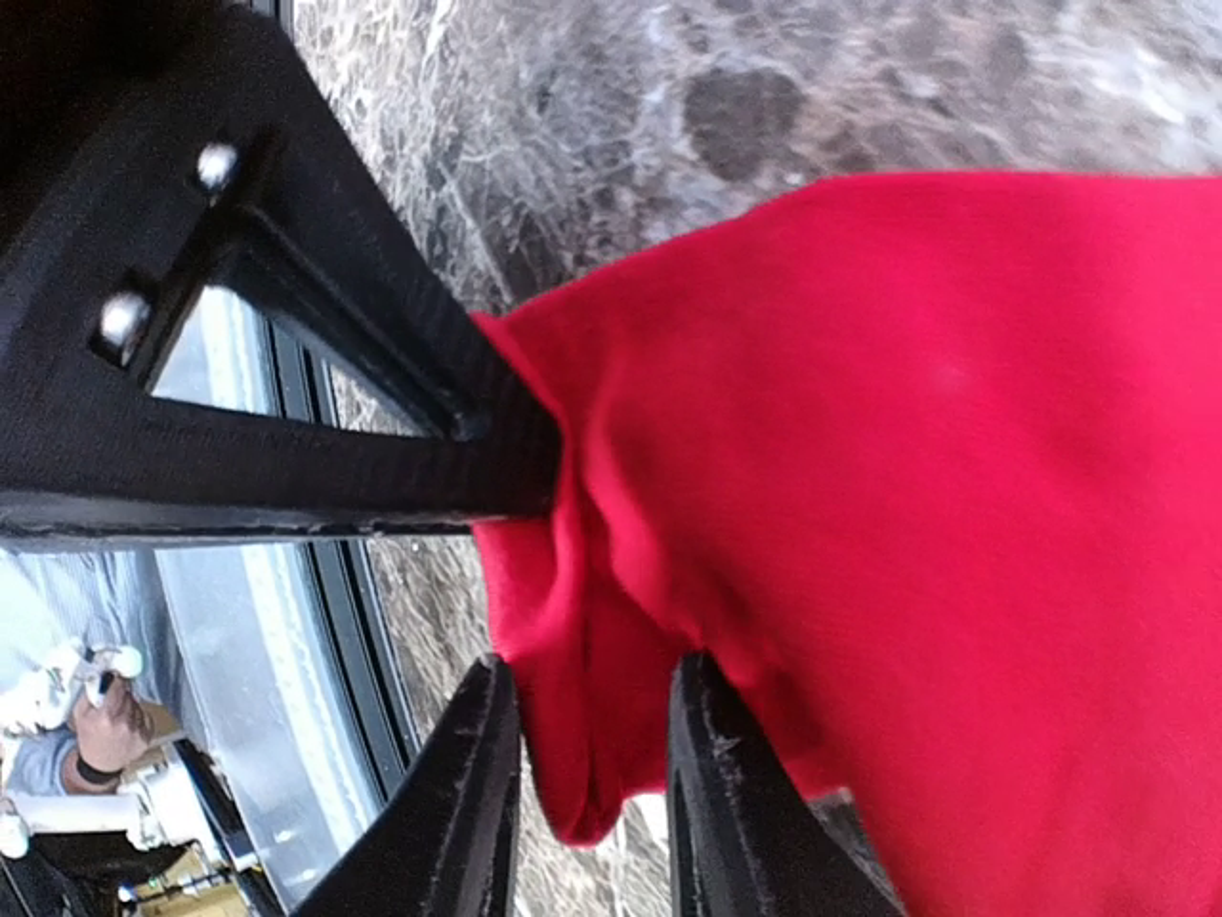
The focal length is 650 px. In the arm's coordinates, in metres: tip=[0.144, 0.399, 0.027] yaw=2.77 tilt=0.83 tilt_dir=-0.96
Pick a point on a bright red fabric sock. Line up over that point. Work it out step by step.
Bright red fabric sock: pixel (892, 425)
Going straight down, the gripper lands at: (652, 664)
Gap right in the picture ≈ 0.030 m
Gap up in the picture ≈ 0.036 m
Picture right, in the arm's axes = (cos(yaw), sin(yaw)) = (cos(2.77), sin(2.77)) = (-0.932, 0.363)
Picture up, in the arm's axes = (-sin(yaw), cos(yaw)) = (-0.363, -0.932)
Move = gap right · picture right + gap up · picture up = 0.030 · (-0.932, 0.363) + 0.036 · (-0.363, -0.932) = (-0.041, -0.023) m
Target = tip + move = (0.144, 0.399) + (-0.041, -0.023) = (0.103, 0.376) m
Distance to move = √((-0.041)² + (-0.023)²) = 0.047 m
Lined up before moving (within 0.02 m)? 0.047 ≥ 0.02, so no
